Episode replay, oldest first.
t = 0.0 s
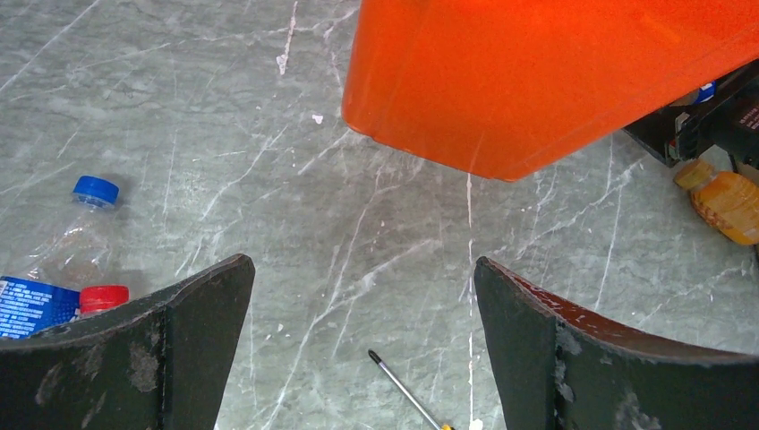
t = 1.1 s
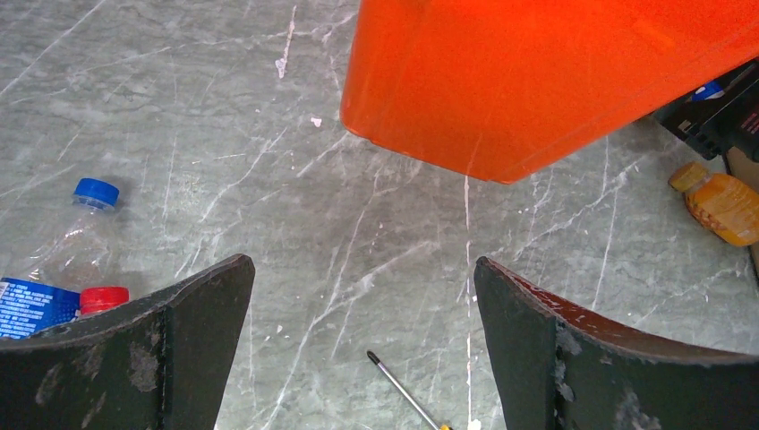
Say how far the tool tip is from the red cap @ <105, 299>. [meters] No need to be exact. 0.25
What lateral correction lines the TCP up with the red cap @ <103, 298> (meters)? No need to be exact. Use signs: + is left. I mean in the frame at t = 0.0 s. +0.20
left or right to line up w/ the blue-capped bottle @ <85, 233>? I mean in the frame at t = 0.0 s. left
